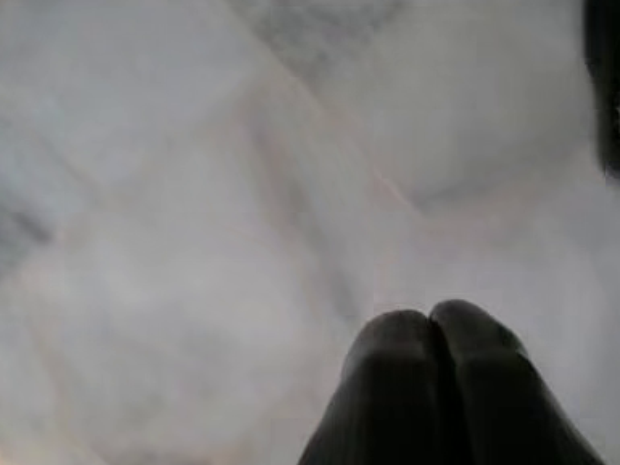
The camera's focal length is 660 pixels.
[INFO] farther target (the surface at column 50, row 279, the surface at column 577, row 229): the surface at column 50, row 279
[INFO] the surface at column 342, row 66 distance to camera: 61.9 cm
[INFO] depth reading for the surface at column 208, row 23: 64.1 cm
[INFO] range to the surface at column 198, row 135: 66.4 cm
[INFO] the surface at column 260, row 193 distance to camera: 66.0 cm
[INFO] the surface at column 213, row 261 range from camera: 68.5 cm
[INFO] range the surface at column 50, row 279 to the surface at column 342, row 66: 39.4 cm
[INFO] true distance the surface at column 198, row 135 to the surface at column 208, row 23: 10.5 cm
